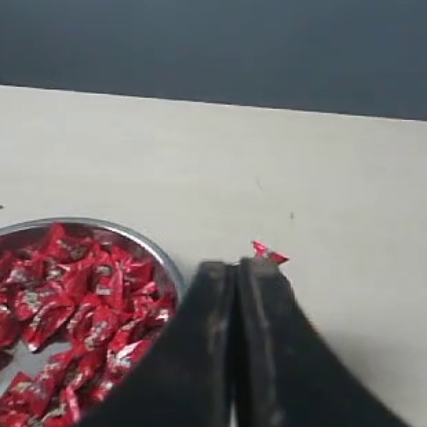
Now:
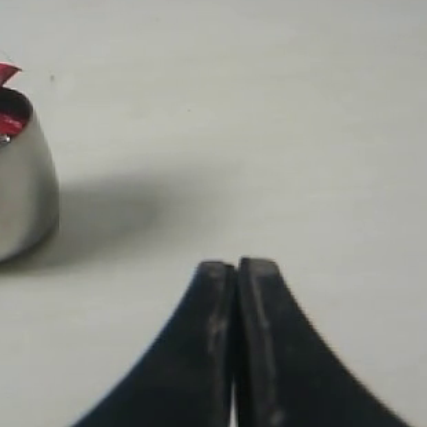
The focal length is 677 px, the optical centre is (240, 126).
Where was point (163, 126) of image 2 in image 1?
[378, 290]
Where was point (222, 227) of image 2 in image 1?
[416, 411]
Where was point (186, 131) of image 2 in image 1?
[396, 302]
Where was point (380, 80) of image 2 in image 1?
out of view
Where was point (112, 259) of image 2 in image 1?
hidden
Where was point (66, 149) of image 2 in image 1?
[300, 295]
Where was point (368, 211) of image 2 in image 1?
out of view
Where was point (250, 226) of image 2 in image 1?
out of view
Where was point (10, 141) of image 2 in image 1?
hidden
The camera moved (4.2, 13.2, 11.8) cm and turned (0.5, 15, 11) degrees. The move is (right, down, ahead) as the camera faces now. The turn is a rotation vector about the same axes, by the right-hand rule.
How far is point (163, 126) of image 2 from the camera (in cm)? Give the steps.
In image 1: (378, 290)
Lens distortion: small
Without the rotation = (378, 290) rotated by (-0.5, -15, -11) degrees = (229, 280)
Parallax in y = 280 − 126 = 154 px
Pixels from centre = 280 − 126 = 154 px
Depth = (focal length × move down − pixels from centre × move ahead) ÷ parallax = (677 × 13.2 − 154 × 11.8) ÷ 154 = (8936.4 − 1817.2) ÷ 154 = 7119.2 ÷ 154 = 46.2 cm
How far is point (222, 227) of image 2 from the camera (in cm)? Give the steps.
In image 1: (416, 411)
Lens distortion: small
Without the rotation = (416, 411) rotated by (-0.5, -15, -11) degrees = (285, 385)
Parallax in y = 385 − 227 = 158 px
Pixels from centre = 385 − 126 = 259 px
Depth = (focal length × move down − pixels from centre × move ahead) ÷ parallax = (677 × 13.2 − 259 × 11.8) ÷ 158 = (8936.4 − 3056.2) ÷ 158 = 5880.2 ÷ 158 = 37.2 cm
